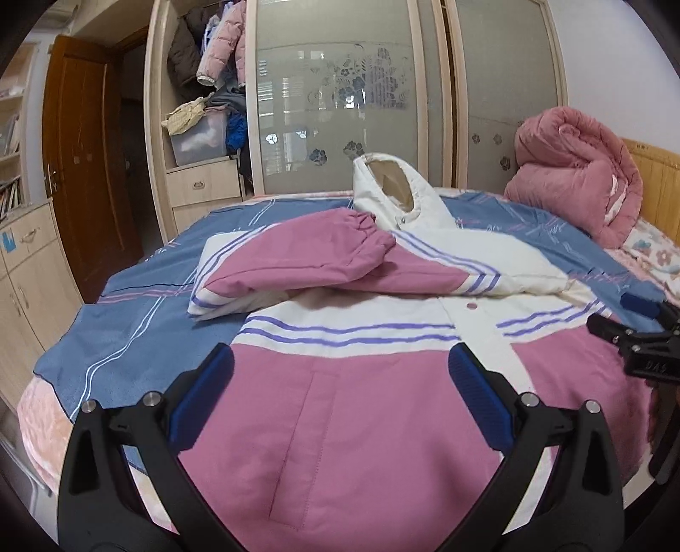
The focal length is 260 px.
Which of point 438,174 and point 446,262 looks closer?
point 446,262

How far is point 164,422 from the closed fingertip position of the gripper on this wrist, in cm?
9.3

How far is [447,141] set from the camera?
110.8 centimetres

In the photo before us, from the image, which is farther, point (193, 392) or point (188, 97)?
point (188, 97)

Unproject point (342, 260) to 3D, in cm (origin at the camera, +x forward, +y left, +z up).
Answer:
(32.3, -0.2, 1.1)

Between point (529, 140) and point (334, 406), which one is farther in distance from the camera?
point (529, 140)

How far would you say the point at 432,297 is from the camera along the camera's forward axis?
1.094ft

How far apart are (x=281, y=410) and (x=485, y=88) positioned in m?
1.51

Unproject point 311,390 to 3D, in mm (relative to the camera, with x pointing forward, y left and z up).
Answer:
(195, 23, -98)

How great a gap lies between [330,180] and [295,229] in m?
0.85

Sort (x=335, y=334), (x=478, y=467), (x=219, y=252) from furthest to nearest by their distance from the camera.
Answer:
(x=219, y=252)
(x=335, y=334)
(x=478, y=467)

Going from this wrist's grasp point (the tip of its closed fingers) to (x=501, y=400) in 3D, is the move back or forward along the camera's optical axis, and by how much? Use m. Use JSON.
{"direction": "back", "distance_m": 0.063}

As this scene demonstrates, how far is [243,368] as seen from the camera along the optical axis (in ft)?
0.67

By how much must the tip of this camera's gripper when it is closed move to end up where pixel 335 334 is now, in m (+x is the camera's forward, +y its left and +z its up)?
(0.131, 0.005, -0.032)

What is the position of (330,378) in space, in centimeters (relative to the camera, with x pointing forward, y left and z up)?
(20.7, 0.8, -9.2)

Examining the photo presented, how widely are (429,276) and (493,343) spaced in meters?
0.13

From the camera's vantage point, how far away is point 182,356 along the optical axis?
0.777 ft

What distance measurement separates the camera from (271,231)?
365 millimetres

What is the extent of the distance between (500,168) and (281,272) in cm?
137.5

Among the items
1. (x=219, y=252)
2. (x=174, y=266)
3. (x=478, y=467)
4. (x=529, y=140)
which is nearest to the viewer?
(x=478, y=467)

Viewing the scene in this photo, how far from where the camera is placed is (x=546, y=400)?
6.48 inches

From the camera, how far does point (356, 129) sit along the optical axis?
1.05 m

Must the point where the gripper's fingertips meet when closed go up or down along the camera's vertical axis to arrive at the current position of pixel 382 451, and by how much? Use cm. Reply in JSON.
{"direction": "down", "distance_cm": 9.3}

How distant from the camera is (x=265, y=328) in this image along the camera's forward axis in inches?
9.91

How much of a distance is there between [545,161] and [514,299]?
900mm

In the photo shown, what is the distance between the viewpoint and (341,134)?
1.06m
